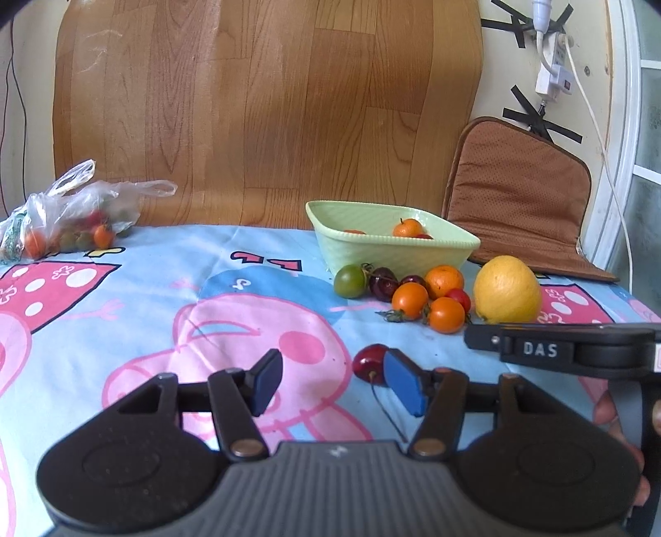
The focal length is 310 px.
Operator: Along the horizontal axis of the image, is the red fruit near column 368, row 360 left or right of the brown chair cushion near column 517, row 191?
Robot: Left.
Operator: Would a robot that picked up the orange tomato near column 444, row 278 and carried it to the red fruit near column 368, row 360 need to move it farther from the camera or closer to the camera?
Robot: Closer.
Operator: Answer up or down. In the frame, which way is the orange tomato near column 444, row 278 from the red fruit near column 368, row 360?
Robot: Up.
